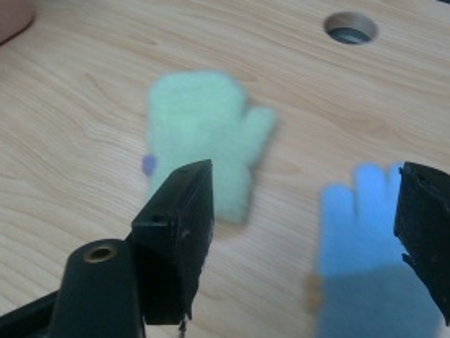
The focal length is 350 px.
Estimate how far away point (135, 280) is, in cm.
6.0
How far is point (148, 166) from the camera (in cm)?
22.6
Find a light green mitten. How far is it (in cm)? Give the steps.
Position in the image: (205, 127)
Endpoints: (149, 123), (258, 157)
Apparent size = √((258 − 149)² + (157 − 123)²) = 114 px
Actual size ≈ 7.6 cm
Distance from the camera = focal length × actual size / apparent size = 350 × 7.6 / 114 = 23.3 cm
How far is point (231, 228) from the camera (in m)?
0.212
